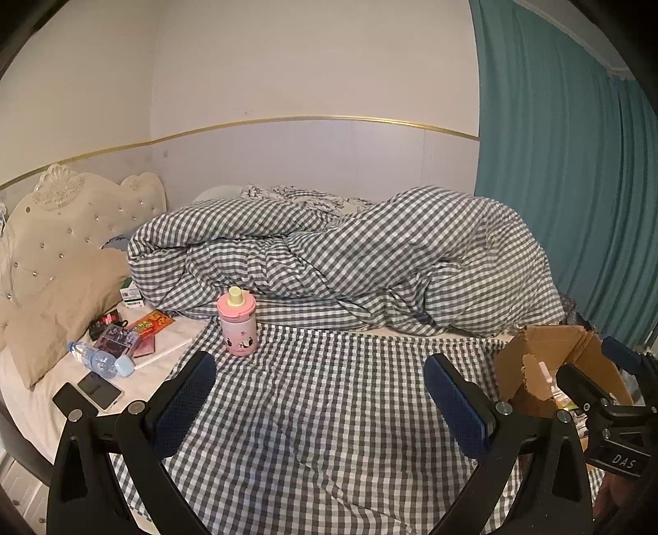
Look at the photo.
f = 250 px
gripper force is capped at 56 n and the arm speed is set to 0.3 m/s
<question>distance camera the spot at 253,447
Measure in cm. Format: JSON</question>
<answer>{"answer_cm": 34.9}</answer>
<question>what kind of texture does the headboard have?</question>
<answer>it's padded and tufted, with little buttons dotted across it.</answer>
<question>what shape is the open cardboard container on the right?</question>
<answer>it's boxy and rectangular, with its top flaps open.</answer>
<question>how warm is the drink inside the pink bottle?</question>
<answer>can't tell that from a photo, since temperature doesn't show.</answer>
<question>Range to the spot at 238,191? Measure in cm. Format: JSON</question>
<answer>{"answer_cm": 109.1}</answer>
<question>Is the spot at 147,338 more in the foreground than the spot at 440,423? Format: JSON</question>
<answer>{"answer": false}</answer>
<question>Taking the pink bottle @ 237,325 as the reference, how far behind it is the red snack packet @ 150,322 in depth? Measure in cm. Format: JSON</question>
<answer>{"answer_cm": 11.1}</answer>
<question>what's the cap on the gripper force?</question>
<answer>it's capped at 56 n.</answer>
